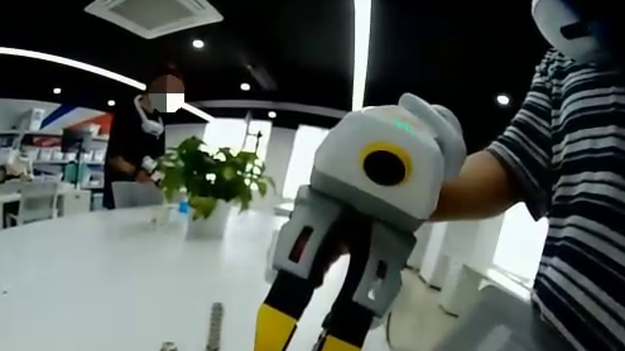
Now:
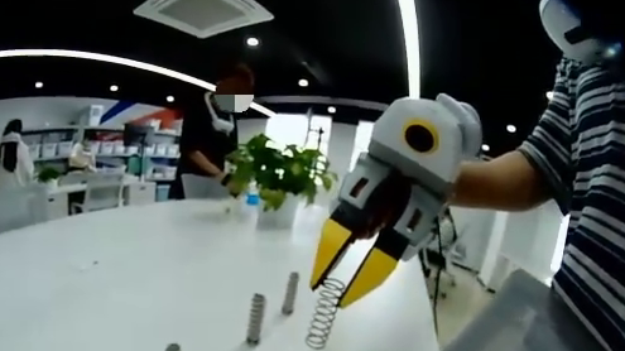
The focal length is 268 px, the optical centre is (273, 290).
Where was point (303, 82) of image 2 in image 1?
[245, 86]
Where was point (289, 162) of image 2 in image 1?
[221, 166]
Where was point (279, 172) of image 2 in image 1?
[211, 177]
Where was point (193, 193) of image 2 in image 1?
[123, 202]
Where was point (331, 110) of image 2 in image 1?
[271, 115]
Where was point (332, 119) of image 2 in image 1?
[272, 123]
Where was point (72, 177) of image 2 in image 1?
[9, 185]
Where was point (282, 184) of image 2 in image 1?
[213, 190]
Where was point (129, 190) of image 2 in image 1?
[64, 199]
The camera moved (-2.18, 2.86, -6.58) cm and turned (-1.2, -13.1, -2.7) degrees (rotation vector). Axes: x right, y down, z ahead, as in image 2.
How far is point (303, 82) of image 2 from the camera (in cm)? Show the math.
In image 1: (245, 86)
Lens distortion: too large to triangulate
Estimated depth ≈ 367.0 cm
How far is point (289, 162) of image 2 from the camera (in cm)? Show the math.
In image 1: (221, 166)
Lens distortion: too large to triangulate
Estimated depth ≈ 82.5 cm
